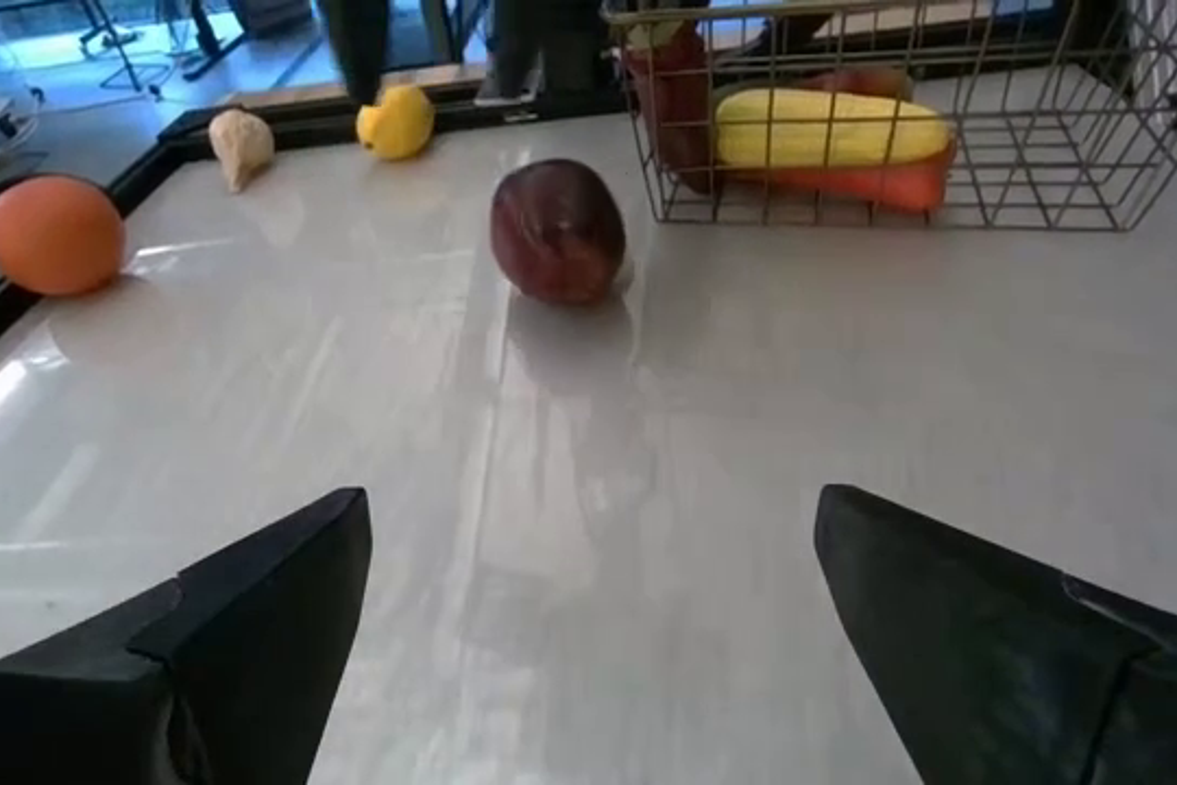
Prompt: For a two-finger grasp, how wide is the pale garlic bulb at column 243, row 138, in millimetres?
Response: 45 millimetres

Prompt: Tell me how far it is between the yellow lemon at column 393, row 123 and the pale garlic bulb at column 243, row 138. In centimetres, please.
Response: About 12.6 centimetres.

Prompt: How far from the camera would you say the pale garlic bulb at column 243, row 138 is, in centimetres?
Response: About 55.2 centimetres.

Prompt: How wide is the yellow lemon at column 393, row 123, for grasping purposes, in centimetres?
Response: Around 5.5 centimetres across.

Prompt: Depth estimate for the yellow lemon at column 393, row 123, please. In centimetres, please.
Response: Roughly 52.5 centimetres.

